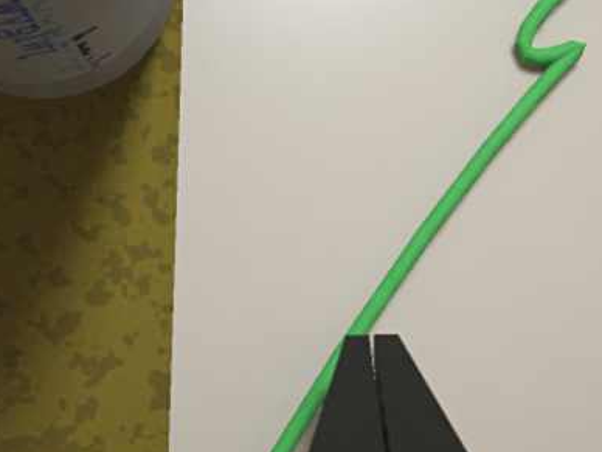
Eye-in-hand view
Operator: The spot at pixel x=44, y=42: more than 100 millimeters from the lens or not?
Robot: yes
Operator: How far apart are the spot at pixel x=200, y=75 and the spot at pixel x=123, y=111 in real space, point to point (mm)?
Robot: 20
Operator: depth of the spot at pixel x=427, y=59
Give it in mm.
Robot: 192
